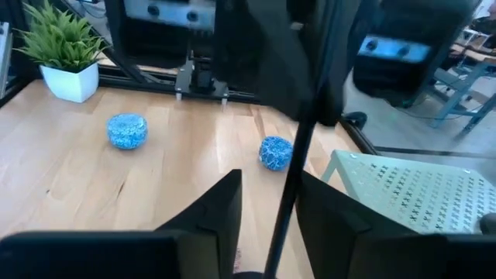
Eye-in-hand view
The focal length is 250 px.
<question>From the fingertips, how far forward (along the gripper axis) is the patterned ball near [276, 147], in cm? Roughly is fine.</question>
<answer>32</answer>
